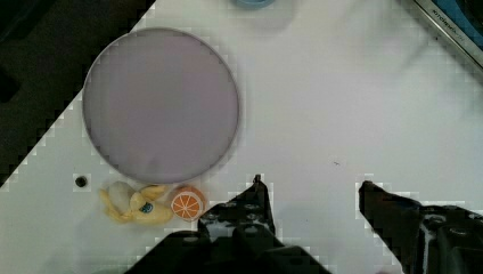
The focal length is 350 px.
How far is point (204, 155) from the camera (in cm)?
54.1
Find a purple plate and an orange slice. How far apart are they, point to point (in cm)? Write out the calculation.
Purple plate: at (161, 104), depth: about 53.0 cm
Orange slice: at (188, 203), depth: about 53.5 cm
Offset in the image plane: about 15.6 cm
Depth offset = 53.5 - 53.0 = 0.5 cm
Straight-line distance = sqrt(offset in the image plane^2 + depth offset^2) = sqrt(15.6^2 + 0.5^2) = 15.6 cm
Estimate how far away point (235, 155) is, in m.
0.553
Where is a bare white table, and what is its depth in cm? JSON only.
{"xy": [342, 103], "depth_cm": 56.5}
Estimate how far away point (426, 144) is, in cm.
57.3
